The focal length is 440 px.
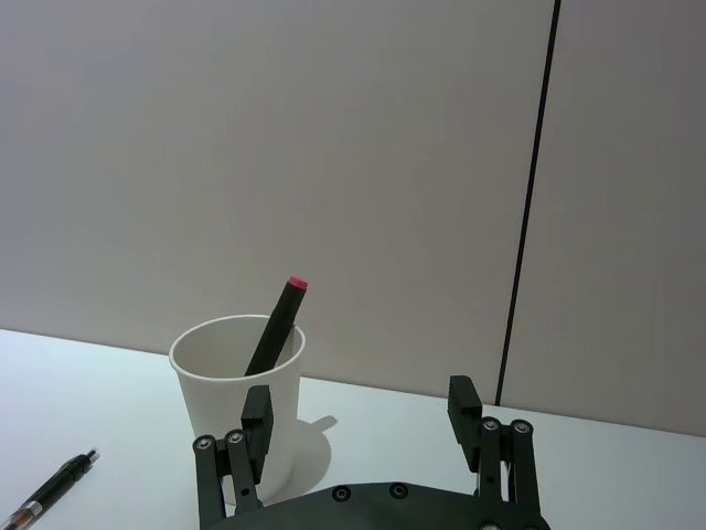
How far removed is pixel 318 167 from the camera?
36.7 cm

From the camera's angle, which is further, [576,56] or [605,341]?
[605,341]

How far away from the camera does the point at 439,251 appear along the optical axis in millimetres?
366

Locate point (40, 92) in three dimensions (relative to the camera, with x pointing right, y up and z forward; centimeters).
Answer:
(-29.4, 16.4, 40.8)

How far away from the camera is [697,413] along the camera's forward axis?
359 mm

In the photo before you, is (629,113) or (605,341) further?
(605,341)

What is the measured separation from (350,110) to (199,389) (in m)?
0.232

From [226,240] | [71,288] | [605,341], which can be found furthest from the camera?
[71,288]

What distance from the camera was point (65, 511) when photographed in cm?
30.6

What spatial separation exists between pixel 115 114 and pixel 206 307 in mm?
203

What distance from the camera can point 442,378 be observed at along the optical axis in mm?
409

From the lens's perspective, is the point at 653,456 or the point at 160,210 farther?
the point at 160,210

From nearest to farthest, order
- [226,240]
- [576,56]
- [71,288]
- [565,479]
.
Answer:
[576,56] < [565,479] < [226,240] < [71,288]

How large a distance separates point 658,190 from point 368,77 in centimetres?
22.4

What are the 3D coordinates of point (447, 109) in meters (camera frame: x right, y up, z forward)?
(0.072, 0.116, 0.324)

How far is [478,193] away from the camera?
13.39 inches

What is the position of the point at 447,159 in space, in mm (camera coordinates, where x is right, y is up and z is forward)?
(75, 82, 337)

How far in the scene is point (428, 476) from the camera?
32.8 cm

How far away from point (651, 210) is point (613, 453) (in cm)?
19.1

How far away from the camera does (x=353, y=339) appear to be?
42.1cm

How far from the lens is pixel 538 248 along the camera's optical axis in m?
0.344

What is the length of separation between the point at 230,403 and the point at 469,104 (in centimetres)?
26.3

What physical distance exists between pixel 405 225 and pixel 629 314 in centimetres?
19.2
